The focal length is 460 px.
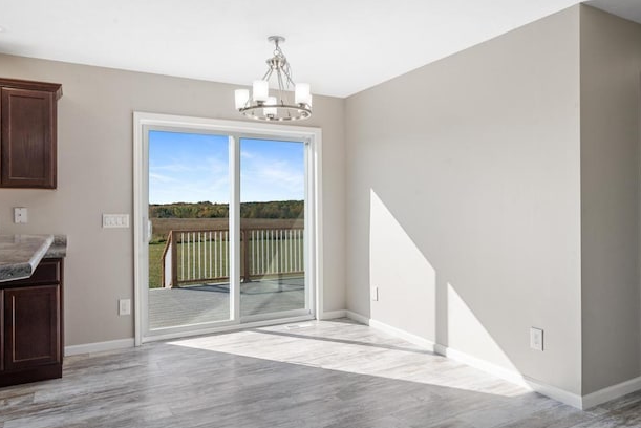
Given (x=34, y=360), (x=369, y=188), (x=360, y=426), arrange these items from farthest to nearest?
(x=369, y=188) > (x=34, y=360) > (x=360, y=426)

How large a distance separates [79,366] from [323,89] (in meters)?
3.36

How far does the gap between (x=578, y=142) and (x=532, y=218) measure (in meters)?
0.57

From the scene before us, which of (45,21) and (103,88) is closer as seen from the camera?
(45,21)

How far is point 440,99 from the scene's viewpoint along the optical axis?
12.6ft

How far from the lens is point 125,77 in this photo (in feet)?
13.4

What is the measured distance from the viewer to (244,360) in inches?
147

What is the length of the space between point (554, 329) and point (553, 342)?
8 cm

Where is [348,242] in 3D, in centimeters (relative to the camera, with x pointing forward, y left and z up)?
(516, -32, -32)

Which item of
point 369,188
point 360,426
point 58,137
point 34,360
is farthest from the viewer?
point 369,188

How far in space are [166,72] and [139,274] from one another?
6.03 ft

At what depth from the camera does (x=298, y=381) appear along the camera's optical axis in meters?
3.28

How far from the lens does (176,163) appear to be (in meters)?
4.46

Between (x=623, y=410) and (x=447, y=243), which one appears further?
(x=447, y=243)

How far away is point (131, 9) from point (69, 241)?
2.04 m

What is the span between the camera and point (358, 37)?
3.33 metres

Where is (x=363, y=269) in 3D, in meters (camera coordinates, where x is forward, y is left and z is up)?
(4.91, -0.46, -0.59)

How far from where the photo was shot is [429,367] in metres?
3.54

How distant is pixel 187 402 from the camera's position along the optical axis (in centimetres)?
294

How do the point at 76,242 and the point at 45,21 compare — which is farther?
the point at 76,242

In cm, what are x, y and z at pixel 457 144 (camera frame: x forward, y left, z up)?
(366, -110, 56)

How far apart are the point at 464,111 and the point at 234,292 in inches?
111

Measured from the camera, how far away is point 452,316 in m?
3.73
